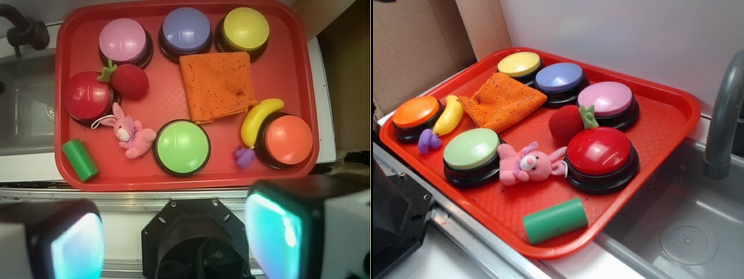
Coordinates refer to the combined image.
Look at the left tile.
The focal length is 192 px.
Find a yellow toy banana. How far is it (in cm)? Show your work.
Pixel: (260, 120)
Edges: (242, 141), (273, 98)
Apparent size = sqrt((273 - 242)^2 + (141 - 98)^2) = 53 px
True size: about 8.0 cm
Distance from the camera = focal length * true size / apparent size = 192 * 8.0 / 53 = 29.0 cm
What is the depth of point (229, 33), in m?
0.279
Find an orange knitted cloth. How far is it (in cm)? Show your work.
Pixel: (219, 86)
Edges: (185, 91), (251, 80)
Apparent size = sqrt((251 - 185)^2 + (91 - 80)^2) = 67 px
True size: about 9.9 cm
Distance from the camera = focal length * true size / apparent size = 192 * 9.9 / 67 = 28.4 cm
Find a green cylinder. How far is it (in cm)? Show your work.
Pixel: (81, 159)
Edges: (69, 140), (91, 177)
Apparent size = sqrt((91 - 69)^2 + (177 - 140)^2) = 43 px
True size: about 6.6 cm
Distance from the camera = focal length * true size / apparent size = 192 * 6.6 / 43 = 29.5 cm
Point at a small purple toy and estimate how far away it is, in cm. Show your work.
Pixel: (243, 156)
Edges: (242, 146), (248, 166)
Apparent size = sqrt((248 - 242)^2 + (166 - 146)^2) = 21 px
True size: about 3.1 cm
Distance from the camera = focal length * true size / apparent size = 192 * 3.1 / 21 = 28.3 cm
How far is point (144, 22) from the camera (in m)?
0.315
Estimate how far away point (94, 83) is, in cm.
28.4
